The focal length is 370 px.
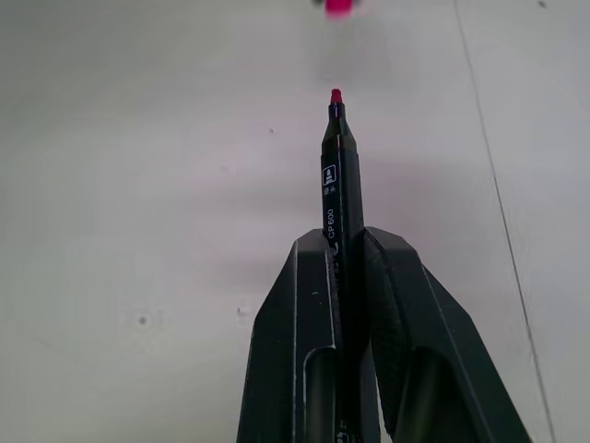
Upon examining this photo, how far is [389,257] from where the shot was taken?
0.073 meters

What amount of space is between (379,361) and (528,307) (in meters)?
0.219

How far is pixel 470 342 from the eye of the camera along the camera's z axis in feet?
0.197

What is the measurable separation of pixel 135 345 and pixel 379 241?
13.2cm

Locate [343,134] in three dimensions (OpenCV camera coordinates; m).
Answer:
(0.016, -0.026, 0.108)

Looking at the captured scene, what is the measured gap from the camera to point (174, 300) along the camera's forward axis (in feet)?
0.571

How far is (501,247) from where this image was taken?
9.68 inches

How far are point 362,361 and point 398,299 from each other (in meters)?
0.023

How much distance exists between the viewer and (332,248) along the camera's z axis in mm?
93

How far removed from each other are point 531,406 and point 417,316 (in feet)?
0.723

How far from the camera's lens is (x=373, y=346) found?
76 millimetres

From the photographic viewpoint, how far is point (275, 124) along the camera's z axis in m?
0.215

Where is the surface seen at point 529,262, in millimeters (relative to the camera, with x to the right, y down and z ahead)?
(166, 29, 250)

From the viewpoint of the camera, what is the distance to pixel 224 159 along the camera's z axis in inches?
7.93

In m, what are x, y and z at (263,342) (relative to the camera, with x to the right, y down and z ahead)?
(-0.005, 0.021, 0.061)

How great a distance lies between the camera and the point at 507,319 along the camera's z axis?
0.754 ft

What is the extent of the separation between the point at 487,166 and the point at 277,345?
259 mm

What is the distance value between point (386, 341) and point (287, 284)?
0.021 metres
